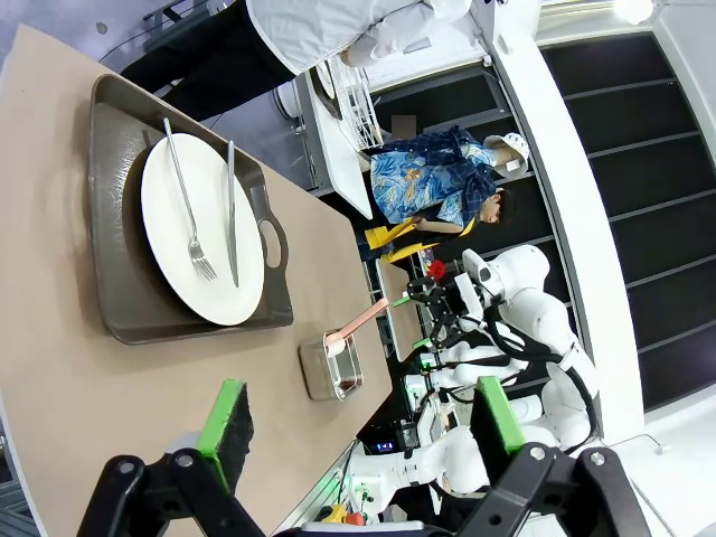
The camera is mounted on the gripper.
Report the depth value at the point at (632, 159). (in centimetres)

366.7 cm

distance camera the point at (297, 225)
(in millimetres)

861 mm

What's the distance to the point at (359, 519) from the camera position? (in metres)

0.841 m

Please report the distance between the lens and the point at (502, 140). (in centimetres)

187.8 cm

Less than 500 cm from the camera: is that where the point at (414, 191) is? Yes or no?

yes

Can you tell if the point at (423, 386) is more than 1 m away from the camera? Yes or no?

yes

